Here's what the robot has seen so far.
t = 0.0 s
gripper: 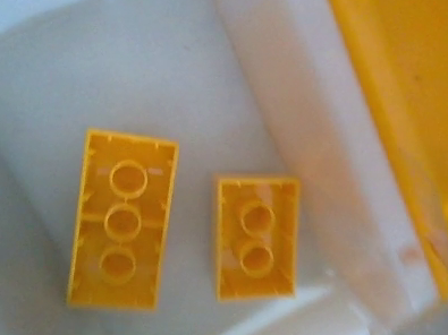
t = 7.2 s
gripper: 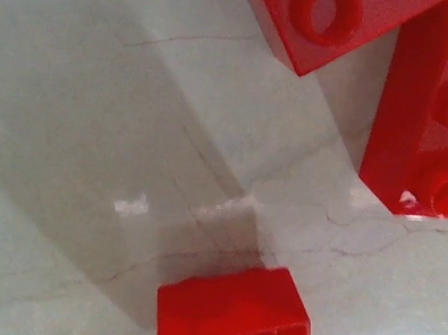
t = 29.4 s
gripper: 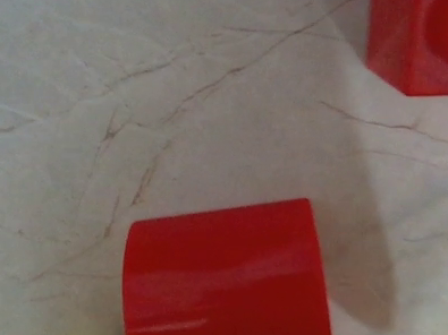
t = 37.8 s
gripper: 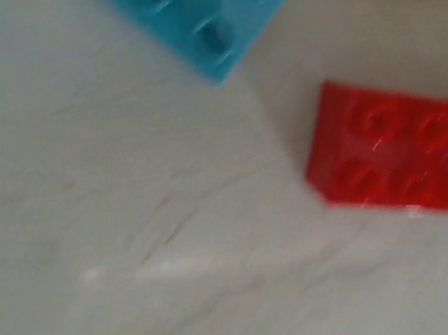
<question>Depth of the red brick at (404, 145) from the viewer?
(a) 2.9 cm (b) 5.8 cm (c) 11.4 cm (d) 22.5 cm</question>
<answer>(c)</answer>
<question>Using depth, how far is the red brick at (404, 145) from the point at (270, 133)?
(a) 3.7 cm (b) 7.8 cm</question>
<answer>(a)</answer>
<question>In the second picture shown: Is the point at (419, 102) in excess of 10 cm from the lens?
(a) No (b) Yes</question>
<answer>(a)</answer>
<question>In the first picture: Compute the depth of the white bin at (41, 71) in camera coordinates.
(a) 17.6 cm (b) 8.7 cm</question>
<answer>(a)</answer>
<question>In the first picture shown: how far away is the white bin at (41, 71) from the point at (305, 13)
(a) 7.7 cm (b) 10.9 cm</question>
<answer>(b)</answer>
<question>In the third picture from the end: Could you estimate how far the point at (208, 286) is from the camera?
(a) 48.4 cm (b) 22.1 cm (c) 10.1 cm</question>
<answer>(c)</answer>
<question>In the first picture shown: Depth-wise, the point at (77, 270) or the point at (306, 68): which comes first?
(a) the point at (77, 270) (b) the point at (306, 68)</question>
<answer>(b)</answer>
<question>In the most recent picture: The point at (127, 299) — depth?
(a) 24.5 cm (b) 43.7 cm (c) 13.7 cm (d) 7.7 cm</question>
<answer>(c)</answer>
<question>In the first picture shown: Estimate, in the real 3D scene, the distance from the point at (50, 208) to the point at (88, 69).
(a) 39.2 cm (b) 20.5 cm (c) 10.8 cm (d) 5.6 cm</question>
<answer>(d)</answer>
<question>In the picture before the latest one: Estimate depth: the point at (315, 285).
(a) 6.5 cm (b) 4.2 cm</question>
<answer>(a)</answer>
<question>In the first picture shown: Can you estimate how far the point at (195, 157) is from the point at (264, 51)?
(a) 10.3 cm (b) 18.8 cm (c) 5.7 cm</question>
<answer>(c)</answer>
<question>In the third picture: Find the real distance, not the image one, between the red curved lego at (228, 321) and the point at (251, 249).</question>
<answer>1.1 cm</answer>
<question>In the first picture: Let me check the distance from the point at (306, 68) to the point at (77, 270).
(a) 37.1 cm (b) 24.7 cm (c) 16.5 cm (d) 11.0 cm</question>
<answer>(d)</answer>
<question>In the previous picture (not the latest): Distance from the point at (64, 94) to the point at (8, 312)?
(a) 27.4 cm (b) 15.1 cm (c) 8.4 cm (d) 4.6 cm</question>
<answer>(d)</answer>
